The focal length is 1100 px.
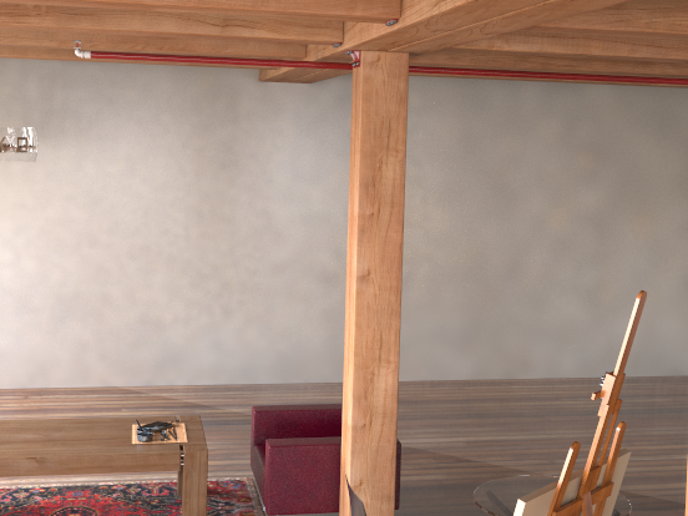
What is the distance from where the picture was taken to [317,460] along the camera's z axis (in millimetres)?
7133

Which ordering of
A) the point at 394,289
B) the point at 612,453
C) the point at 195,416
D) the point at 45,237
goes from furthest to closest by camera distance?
the point at 45,237 > the point at 195,416 > the point at 394,289 > the point at 612,453

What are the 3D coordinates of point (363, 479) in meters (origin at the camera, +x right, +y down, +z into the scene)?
(0.12, 1.35, 6.85)

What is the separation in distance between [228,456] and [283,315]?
2.72 m

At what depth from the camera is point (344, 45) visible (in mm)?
6488

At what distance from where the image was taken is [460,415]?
10.3 m

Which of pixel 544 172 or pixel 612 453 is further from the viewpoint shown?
pixel 544 172

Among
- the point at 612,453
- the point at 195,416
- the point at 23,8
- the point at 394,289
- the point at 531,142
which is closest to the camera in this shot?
the point at 612,453

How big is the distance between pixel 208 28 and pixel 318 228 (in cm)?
514

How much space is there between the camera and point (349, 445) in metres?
6.82

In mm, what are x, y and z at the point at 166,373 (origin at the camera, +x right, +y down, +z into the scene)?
(-1778, 1150, 11256)

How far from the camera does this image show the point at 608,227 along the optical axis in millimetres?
11962

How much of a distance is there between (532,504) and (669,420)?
7.63 m

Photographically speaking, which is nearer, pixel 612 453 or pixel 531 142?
pixel 612 453

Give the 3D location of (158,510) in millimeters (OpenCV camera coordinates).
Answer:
(-1236, 1685, 7572)

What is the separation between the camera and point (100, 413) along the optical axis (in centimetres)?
1015

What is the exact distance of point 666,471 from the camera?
8.73m

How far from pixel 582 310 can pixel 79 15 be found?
290 inches

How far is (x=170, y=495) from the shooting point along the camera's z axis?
7886 mm

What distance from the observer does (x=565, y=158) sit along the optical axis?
464 inches

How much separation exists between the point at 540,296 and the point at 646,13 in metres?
6.83

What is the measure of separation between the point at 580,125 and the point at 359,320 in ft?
19.3

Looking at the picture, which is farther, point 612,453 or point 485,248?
point 485,248
